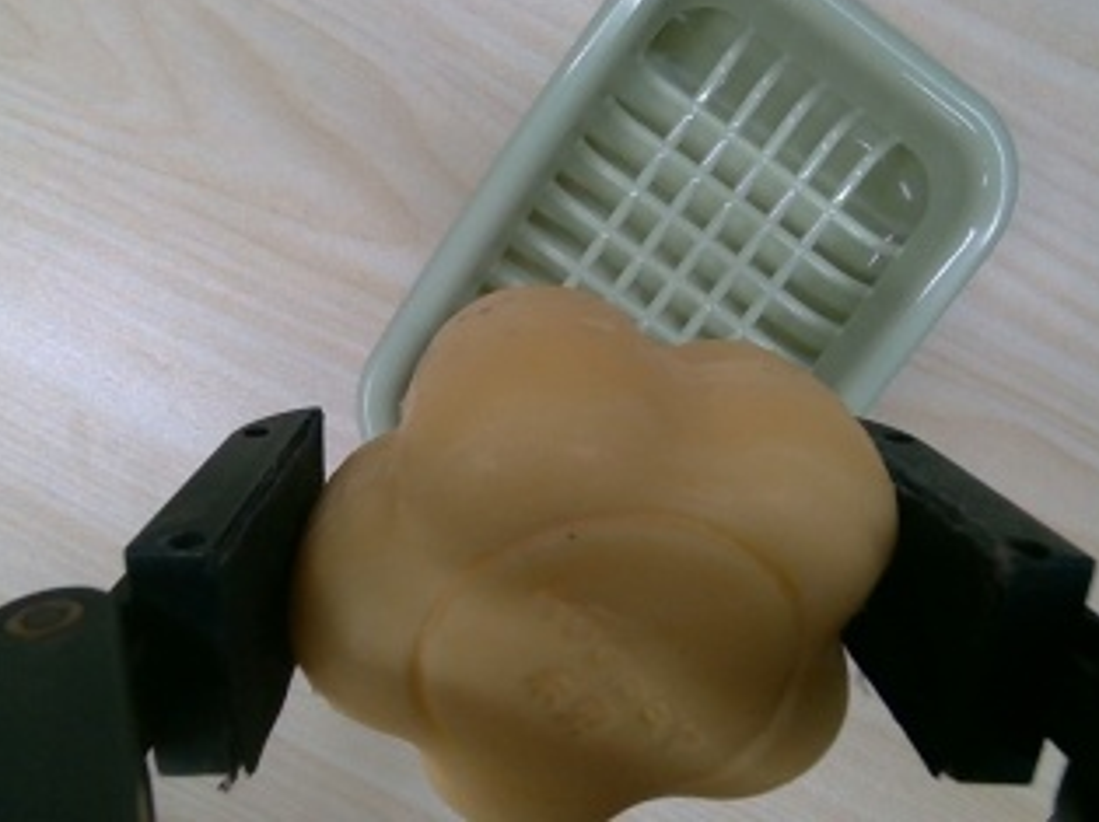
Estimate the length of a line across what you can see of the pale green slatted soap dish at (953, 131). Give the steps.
Physical size ≈ 10.2 cm
Opposite edges: (463, 211), (1015, 184)
Apparent size = √((1015 − 463)² + (211 − 184)²) = 553 px
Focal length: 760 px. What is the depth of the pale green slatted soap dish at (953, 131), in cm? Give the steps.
Depth = focal length × physical size / apparent size = 760 × 10.2 / 553 = 14.0 cm
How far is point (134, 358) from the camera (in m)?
0.182
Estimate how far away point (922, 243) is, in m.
0.147
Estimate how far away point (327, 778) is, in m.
0.202
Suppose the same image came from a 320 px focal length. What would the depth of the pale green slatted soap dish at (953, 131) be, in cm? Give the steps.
Depth = focal length × physical size / apparent size = 320 × 10.2 / 553 = 5.9 cm
